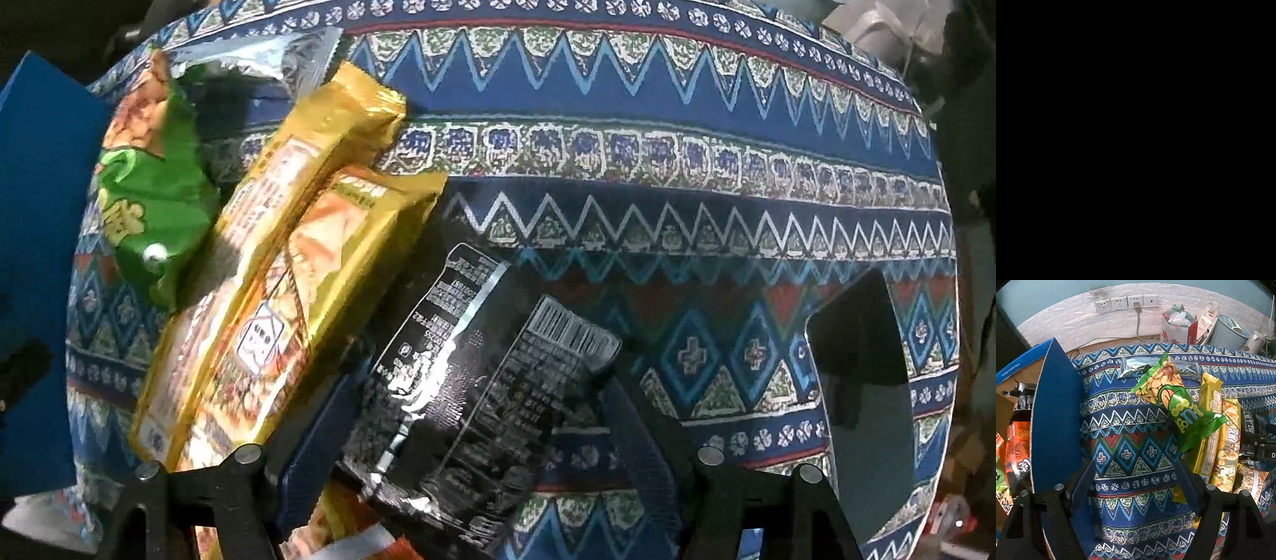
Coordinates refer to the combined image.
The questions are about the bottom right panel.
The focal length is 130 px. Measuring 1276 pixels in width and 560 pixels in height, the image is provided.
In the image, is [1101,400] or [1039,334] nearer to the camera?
[1101,400]

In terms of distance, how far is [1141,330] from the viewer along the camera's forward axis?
696 millimetres

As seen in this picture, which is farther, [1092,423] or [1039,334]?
[1039,334]

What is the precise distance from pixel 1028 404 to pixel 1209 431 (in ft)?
0.810

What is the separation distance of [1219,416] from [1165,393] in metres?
0.075

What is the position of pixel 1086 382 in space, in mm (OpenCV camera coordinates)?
(-91, -69, 224)

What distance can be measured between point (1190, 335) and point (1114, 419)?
60.9cm

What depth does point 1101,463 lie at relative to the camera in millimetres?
170

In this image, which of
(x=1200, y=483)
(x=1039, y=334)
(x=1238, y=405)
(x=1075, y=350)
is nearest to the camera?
(x=1200, y=483)

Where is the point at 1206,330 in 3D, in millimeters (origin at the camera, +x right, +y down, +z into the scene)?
(412, -528, 566)

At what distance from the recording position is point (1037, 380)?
0.189m

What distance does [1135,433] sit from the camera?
0.185 meters

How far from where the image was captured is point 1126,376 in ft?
0.669

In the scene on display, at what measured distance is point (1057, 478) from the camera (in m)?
0.110

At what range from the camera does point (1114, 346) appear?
2.459 feet

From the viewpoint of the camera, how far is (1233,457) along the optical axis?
0.492ft

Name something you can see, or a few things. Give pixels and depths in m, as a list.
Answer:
- bin [1230, 334]: 0.469 m
- blue cardboard box [1056, 409]: 0.132 m
- green peanut packet [1176, 400]: 0.149 m

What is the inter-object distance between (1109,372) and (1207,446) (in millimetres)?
192
